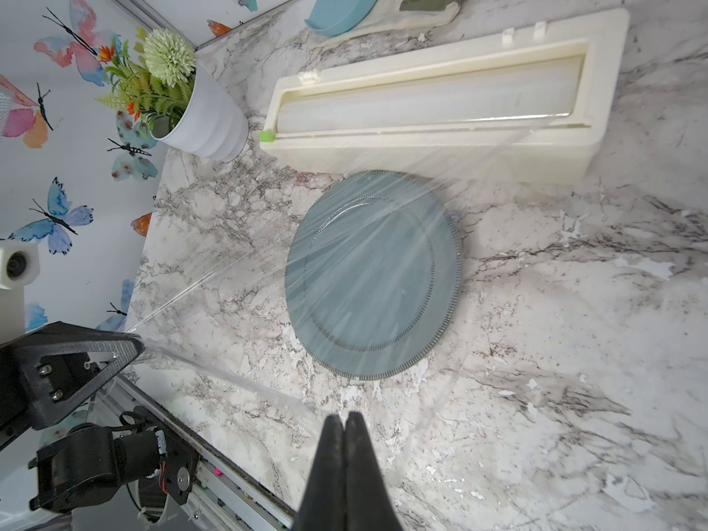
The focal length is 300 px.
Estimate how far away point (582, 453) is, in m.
0.23
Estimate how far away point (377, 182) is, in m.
0.37
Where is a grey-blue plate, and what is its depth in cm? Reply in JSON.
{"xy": [374, 321], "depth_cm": 33.8}
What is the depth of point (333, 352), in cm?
35.6
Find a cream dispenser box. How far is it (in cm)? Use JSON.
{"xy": [437, 105], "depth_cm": 26.8}
